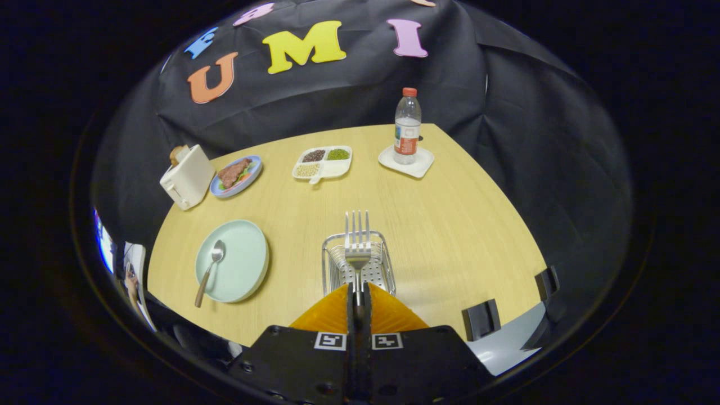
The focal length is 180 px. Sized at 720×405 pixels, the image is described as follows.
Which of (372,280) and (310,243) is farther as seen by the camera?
(310,243)

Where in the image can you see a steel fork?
(358, 247)

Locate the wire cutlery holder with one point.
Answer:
(332, 267)

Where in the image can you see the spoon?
(208, 270)

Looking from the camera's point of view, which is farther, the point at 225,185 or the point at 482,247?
the point at 225,185

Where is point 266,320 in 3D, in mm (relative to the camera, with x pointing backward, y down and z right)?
(-206, 215, -163)

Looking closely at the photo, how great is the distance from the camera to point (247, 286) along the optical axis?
249mm

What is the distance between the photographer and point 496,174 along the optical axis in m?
0.759

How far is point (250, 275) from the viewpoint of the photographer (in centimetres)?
26.6

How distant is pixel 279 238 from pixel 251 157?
0.422 m

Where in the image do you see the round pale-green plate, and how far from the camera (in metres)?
(244, 265), 0.282 metres

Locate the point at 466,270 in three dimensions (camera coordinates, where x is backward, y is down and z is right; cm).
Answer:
(-25.0, 12.1, 16.9)

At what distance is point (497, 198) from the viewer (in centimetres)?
35.0

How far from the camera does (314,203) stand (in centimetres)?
39.6

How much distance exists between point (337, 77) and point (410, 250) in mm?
822

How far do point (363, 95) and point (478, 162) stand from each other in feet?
2.473

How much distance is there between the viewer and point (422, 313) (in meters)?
0.212

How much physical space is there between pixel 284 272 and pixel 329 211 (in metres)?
0.169

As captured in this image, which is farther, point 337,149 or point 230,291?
point 337,149

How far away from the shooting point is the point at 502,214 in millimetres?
320

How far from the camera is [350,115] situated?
2.470 ft
